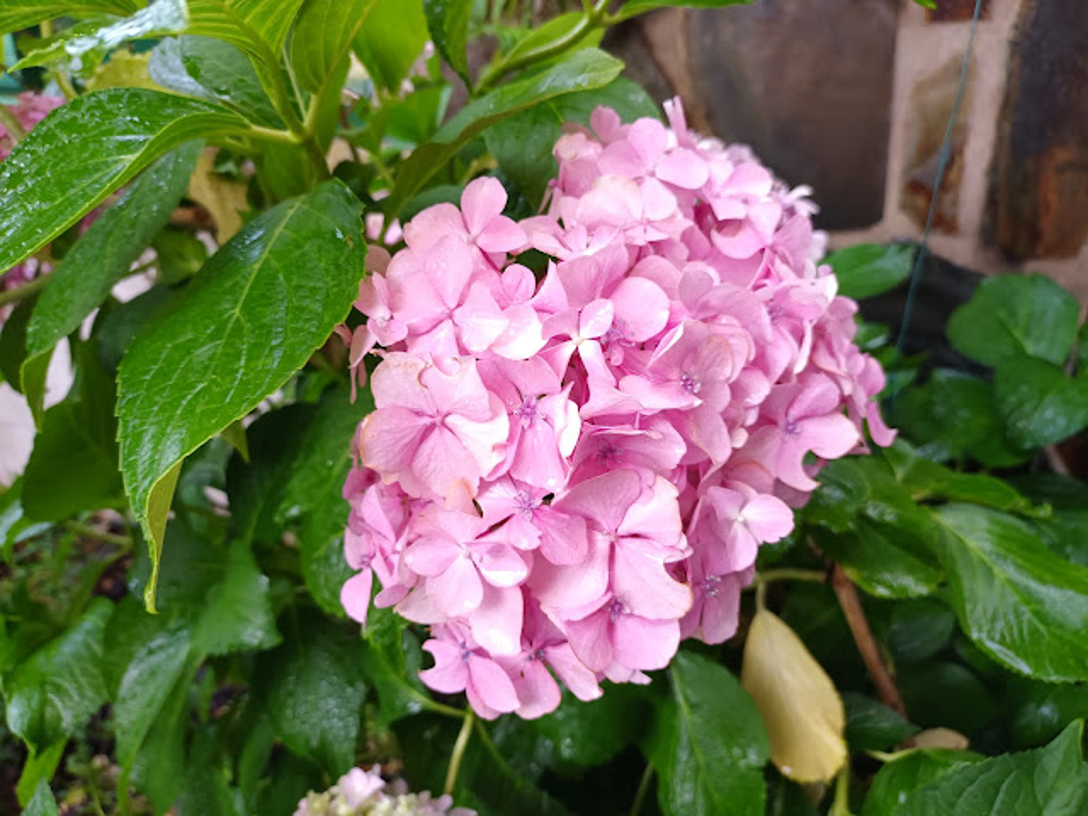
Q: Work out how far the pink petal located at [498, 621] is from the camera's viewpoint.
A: 28.8 cm
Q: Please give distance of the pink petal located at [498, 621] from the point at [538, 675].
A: 3.8 cm
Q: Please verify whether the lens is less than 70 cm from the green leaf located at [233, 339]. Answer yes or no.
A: yes
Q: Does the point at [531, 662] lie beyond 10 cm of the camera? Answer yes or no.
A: yes
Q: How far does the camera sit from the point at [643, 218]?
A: 31.9 cm
